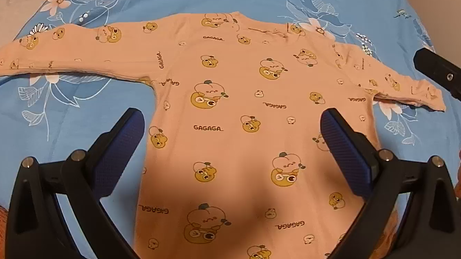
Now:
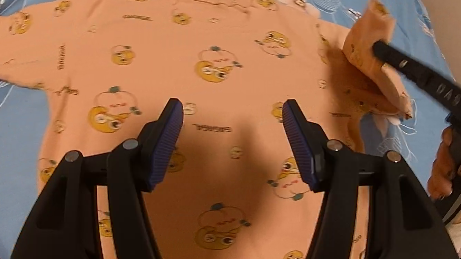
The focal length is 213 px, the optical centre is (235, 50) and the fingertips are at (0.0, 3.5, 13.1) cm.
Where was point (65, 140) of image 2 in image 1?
[170, 114]
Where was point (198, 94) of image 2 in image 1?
[263, 85]
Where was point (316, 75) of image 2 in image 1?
[335, 76]
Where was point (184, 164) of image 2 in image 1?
[260, 127]
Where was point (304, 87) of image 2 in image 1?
[328, 83]
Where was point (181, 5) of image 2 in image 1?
[242, 31]
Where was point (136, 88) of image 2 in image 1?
[222, 81]
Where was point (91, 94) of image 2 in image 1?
[190, 85]
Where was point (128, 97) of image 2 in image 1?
[218, 86]
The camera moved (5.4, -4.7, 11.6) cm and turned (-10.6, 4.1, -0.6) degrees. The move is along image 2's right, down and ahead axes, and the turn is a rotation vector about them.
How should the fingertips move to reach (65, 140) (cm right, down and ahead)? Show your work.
Same point in image 1: (170, 114)
Lens distortion: too large to triangulate
Estimated depth ≈ 12.9 cm
Right of the camera ≈ -15.0 cm
Down from the camera ≈ 7.9 cm
From the fingertips = (right, down, depth) − fingertips = (-15.0, 7.9, 12.9) − (0.0, 3.5, 13.1) = (-15.0, 4.4, -0.2) cm
Between the fingers? no
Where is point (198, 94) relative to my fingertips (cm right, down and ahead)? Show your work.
Same point in image 1: (263, 85)
Lens distortion: small
Without the rotation = (263, 85) rotated by (10.6, -4.1, 0.6) degrees = (247, 45)
Parallax in x = 247 − 198 = 49 px
Pixels from centre = 247 − 235 = 12 px
Depth = (focal length × move right − pixels from centre × move ahead) ÷ parallax = (213 × 5.4 − 12 × 11.6) ÷ 49 = (1150.2 − 139.2) ÷ 49 = 1011 ÷ 49 = 20.6 cm
Right of the camera ≈ -3.7 cm
Down from the camera ≈ 4.4 cm
From the fingertips = (right, down, depth) − fingertips = (-3.7, 4.4, 20.6) − (0.0, 3.5, 13.1) = (-3.7, 0.9, 7.5) cm
Between the fingers? no
